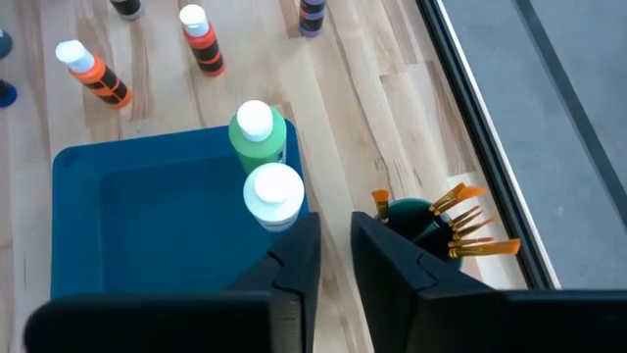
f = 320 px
how far do I still have to push forward to be even with the small bottle at (272, 185)
Use cm. No need to be exact. Just the number.
Answer: 12
Compute the lateral displacement of the small bottle at (272, 185) from the center of the fingertips. Use cm. No need to be exact. Just the number. Use signs: + is right.
Answer: -4
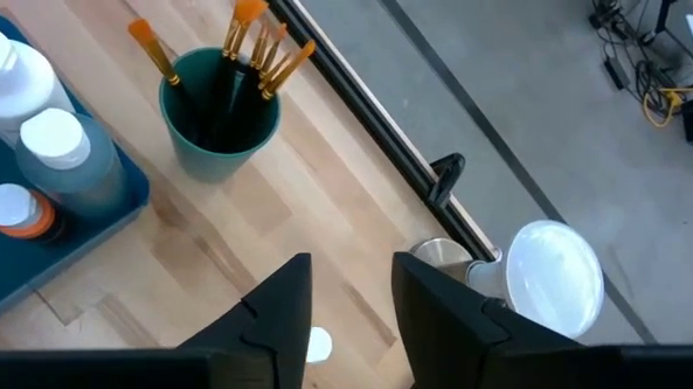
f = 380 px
how far do I still have to push forward to be even with the cap at (52, 133)
Use cm. No need to be exact. Just the number.
Answer: 10
Compute the lateral displacement of the dark cup at (210, 157) from the center of the fingertips. Use cm. No need to be exact. Just the number. Use signs: + is right.
Answer: -9
